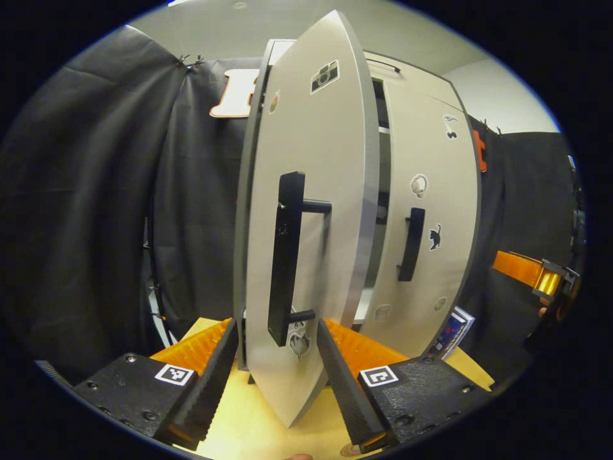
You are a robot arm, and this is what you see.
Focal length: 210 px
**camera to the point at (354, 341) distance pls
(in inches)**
4.0

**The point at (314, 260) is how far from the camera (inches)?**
6.5

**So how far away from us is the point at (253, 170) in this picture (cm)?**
32.6

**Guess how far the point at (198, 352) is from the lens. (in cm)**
7.7

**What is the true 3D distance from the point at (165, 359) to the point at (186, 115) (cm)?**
82.7

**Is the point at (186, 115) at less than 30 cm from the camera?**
no

